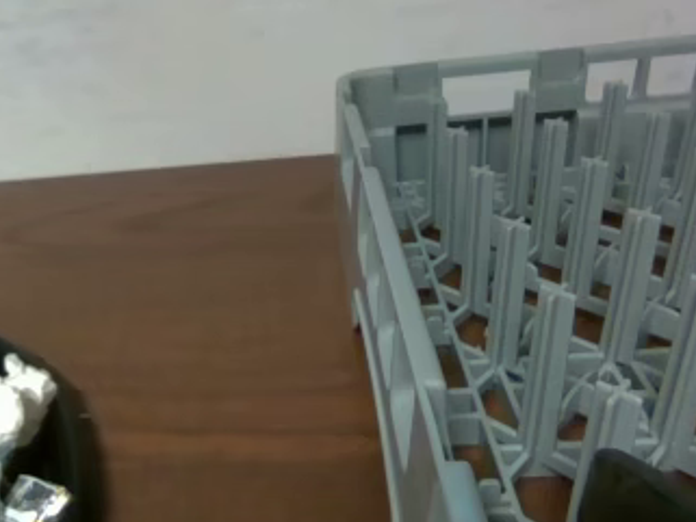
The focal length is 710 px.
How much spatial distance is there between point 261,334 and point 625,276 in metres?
0.19

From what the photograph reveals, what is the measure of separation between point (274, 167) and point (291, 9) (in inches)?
5.11

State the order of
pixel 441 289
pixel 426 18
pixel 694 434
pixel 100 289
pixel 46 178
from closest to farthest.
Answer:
1. pixel 694 434
2. pixel 441 289
3. pixel 100 289
4. pixel 426 18
5. pixel 46 178

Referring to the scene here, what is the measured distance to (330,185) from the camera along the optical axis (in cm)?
56.9

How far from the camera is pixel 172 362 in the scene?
0.38 metres

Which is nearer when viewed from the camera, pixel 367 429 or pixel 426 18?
pixel 367 429

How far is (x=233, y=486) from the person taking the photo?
309 mm

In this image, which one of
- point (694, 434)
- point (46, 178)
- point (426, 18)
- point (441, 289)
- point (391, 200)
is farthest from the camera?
point (46, 178)

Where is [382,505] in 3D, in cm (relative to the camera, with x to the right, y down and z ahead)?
(1.3, 10.2, 30.1)

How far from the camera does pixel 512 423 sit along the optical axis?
32.6cm

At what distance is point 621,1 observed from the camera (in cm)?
57.1

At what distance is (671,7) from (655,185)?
0.22 metres

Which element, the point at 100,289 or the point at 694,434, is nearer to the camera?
the point at 694,434

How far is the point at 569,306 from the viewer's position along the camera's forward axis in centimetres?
26.4

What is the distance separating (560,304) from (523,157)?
217 mm

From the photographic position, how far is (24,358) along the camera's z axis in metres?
0.34

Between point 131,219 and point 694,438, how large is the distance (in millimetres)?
391

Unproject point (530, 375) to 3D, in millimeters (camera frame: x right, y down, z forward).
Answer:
(69, 44, 288)

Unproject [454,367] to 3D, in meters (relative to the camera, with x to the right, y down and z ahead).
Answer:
(0.049, 0.051, 0.354)

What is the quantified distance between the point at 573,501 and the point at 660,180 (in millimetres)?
219

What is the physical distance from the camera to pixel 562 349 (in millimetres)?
275

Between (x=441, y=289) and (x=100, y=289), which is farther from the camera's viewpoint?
(x=100, y=289)

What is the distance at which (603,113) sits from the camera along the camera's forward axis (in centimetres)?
44.3
